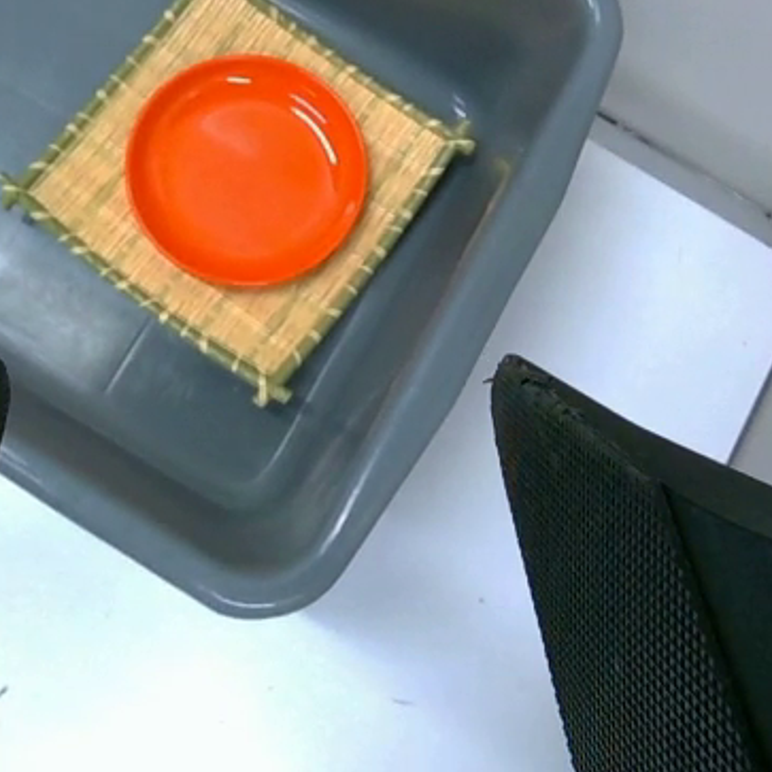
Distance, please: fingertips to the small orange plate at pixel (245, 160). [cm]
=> 39.6
